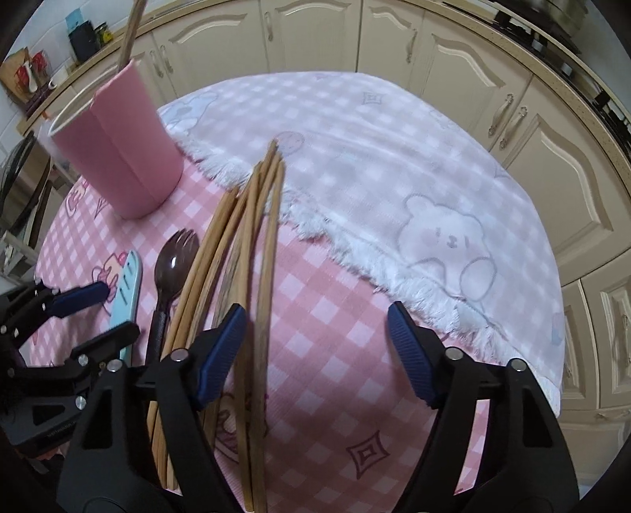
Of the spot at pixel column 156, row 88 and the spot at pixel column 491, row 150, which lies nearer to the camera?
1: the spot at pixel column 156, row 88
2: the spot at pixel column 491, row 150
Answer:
2: the spot at pixel column 491, row 150
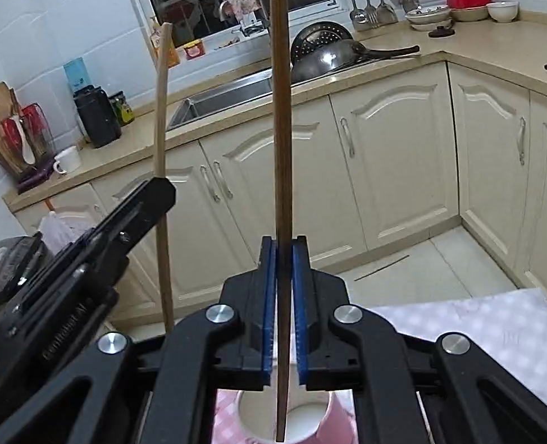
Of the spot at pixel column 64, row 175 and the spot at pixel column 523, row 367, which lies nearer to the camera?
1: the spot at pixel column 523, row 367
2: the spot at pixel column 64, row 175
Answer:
1: the spot at pixel column 523, row 367
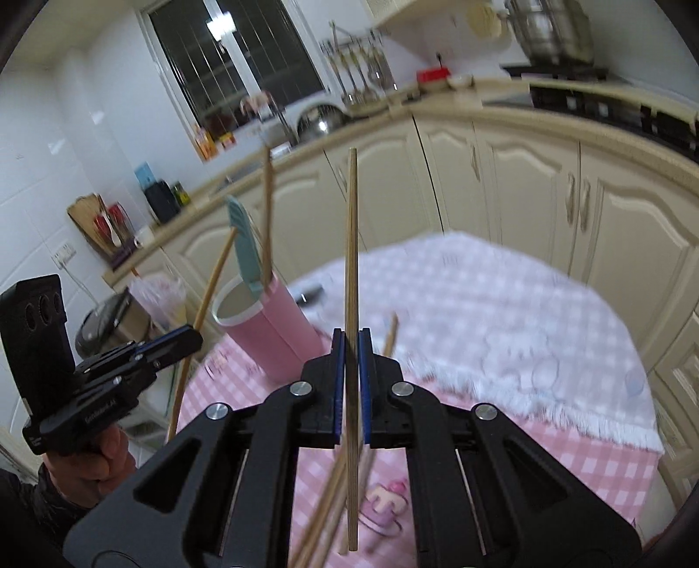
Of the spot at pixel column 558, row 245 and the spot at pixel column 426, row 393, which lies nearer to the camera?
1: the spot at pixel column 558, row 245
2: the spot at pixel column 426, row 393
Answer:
2: the spot at pixel column 426, row 393
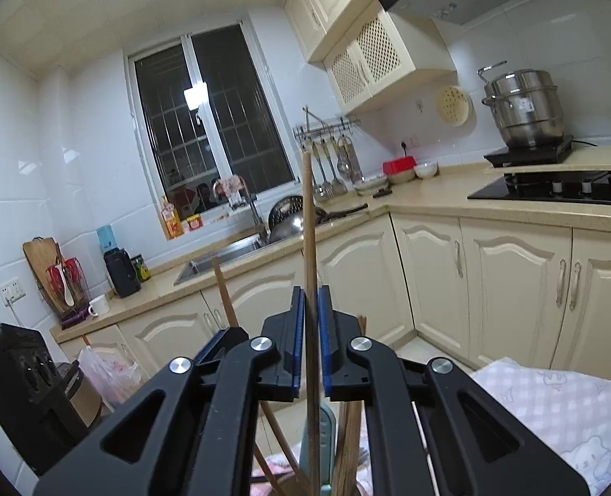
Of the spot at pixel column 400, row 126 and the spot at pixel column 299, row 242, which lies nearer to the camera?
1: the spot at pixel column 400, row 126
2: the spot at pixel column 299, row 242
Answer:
2: the spot at pixel column 299, row 242
